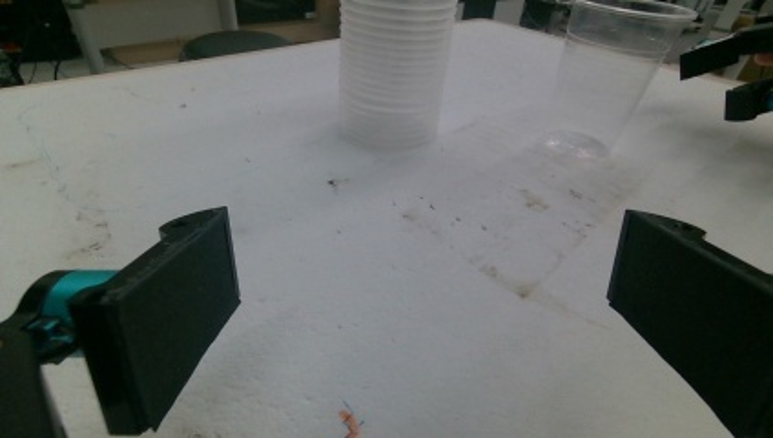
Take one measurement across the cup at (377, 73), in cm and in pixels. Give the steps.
Actual size ~ 6.5 cm
Opposite edges: (341, 72), (443, 75)
Size in the image = sqrt((443 - 341)**2 + (75 - 72)**2) = 102 px
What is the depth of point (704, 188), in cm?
26.0
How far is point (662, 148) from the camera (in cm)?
30.7
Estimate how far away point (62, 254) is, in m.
0.170
